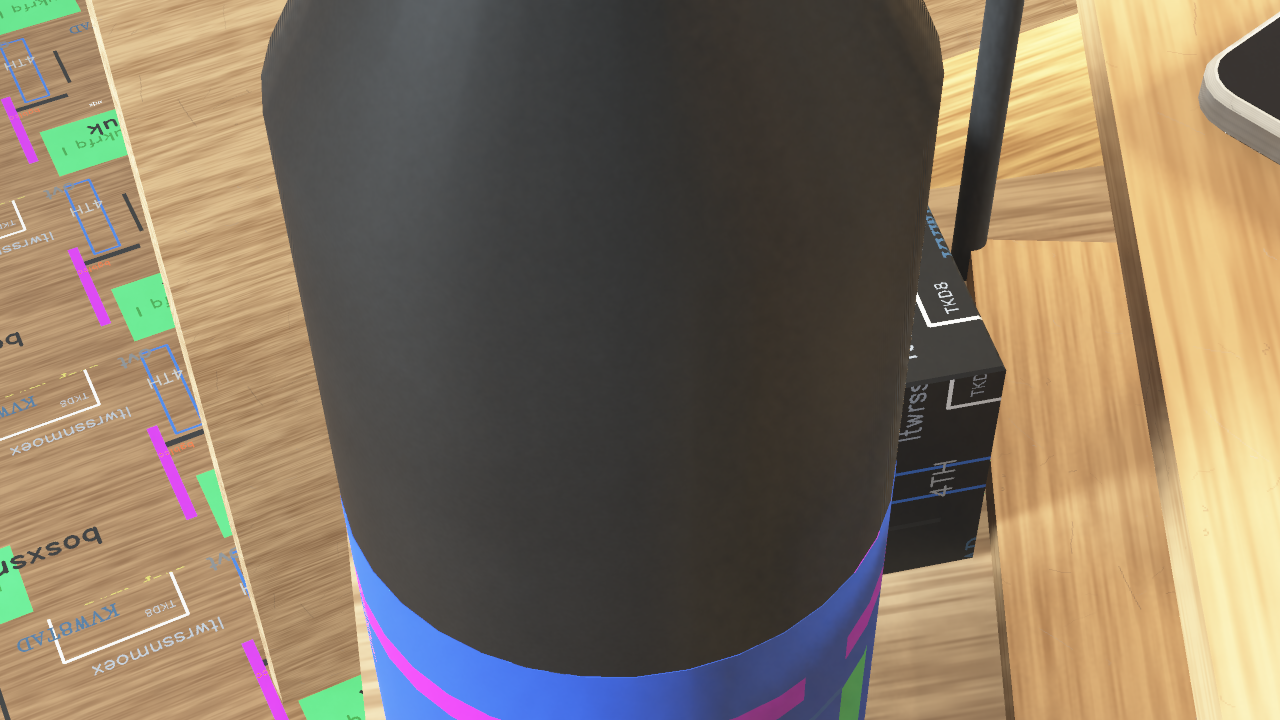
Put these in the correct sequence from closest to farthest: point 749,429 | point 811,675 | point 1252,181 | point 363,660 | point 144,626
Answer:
1. point 749,429
2. point 811,675
3. point 1252,181
4. point 363,660
5. point 144,626

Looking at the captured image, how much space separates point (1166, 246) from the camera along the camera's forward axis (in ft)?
1.05

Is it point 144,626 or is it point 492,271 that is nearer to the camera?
point 492,271

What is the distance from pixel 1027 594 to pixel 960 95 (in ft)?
0.66

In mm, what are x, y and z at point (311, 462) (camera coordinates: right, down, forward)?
(-179, 56, 1060)

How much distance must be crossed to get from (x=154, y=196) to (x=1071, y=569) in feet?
1.80

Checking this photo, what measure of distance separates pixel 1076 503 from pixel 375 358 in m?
0.28

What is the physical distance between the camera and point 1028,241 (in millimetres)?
546

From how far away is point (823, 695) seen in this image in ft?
1.01

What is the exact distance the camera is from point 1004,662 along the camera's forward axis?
18.05 inches

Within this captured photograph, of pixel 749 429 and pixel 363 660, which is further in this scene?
pixel 363 660

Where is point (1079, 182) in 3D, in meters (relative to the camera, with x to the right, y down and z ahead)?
(0.131, -0.053, 0.580)

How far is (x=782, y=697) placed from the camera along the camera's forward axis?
29.7 centimetres

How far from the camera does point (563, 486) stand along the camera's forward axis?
0.25 metres

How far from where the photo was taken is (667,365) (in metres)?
0.23

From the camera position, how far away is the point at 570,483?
9.74 inches

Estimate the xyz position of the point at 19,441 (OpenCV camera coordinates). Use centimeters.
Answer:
(-42.8, 5.6, 134.4)

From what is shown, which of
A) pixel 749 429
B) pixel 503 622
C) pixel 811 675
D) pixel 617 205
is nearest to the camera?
pixel 617 205

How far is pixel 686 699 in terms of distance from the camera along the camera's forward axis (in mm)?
285

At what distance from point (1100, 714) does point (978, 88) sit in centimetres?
16.4

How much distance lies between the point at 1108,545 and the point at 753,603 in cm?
22.2

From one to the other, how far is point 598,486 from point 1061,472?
26.5cm

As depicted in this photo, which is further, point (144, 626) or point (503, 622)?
point (144, 626)
